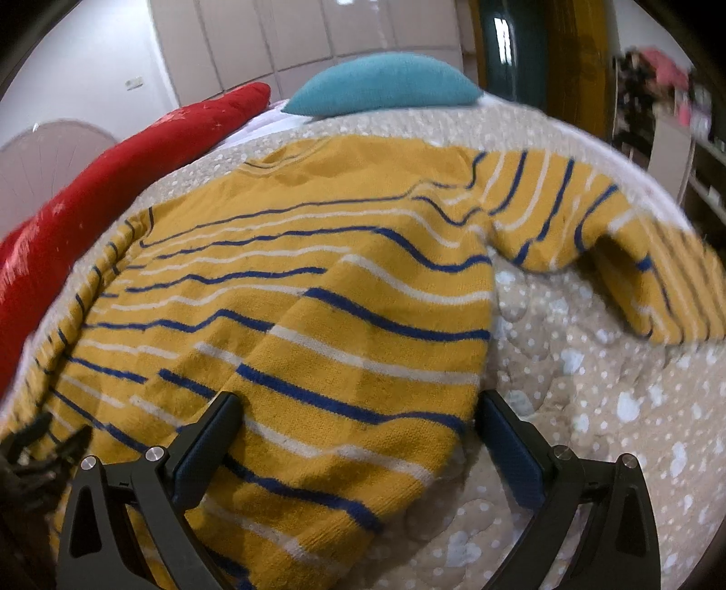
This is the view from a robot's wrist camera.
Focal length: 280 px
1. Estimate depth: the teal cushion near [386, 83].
approximately 45.1 centimeters
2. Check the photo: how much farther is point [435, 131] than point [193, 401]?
approximately 19.8 centimeters
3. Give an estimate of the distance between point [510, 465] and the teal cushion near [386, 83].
approximately 66.2 centimeters
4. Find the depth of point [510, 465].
approximately 6.7 centimeters
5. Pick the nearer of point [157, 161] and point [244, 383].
point [244, 383]
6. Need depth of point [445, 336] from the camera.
approximately 10.6 centimeters
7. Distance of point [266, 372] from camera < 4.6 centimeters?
no
